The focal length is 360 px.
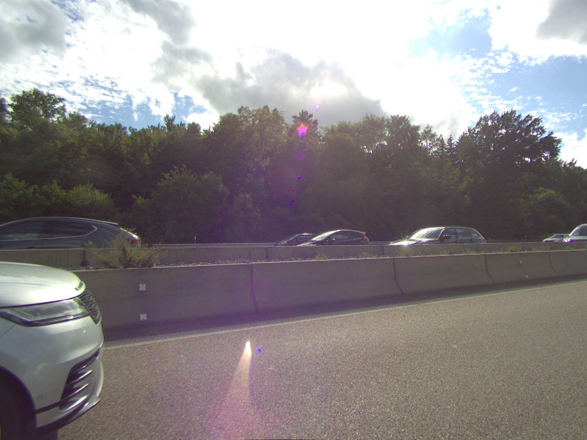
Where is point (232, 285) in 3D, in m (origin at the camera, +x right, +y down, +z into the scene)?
(-1.06, 1.08, 6.18)

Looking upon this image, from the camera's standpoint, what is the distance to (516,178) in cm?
7370

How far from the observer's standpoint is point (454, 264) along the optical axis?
9282 millimetres

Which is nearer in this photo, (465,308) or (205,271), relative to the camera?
(205,271)

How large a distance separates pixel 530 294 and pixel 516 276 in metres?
2.53

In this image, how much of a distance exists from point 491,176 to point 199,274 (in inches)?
2773

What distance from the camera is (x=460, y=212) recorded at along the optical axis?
67.5 m

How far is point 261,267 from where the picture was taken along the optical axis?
21.1ft

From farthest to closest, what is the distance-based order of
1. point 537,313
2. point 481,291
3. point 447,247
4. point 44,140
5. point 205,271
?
point 44,140
point 447,247
point 481,291
point 537,313
point 205,271

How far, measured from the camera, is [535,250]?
11507mm

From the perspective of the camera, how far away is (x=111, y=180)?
3666cm

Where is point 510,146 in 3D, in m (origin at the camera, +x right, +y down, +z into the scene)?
(37.19, -12.10, 62.97)

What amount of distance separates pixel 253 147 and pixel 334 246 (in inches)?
1609

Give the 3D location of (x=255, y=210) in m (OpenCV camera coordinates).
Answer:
(-3.97, -0.97, 37.87)

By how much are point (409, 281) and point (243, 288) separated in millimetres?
4062

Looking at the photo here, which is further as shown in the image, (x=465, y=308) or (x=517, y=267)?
(x=517, y=267)

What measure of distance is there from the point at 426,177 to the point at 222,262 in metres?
59.2

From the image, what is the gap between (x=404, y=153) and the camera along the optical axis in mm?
58542

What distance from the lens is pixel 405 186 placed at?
60.3 m

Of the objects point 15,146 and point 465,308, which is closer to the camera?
point 465,308

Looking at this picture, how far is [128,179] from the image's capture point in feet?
124

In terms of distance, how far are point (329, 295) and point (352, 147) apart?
158 feet

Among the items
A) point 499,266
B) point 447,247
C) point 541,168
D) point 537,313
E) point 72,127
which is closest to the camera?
point 537,313
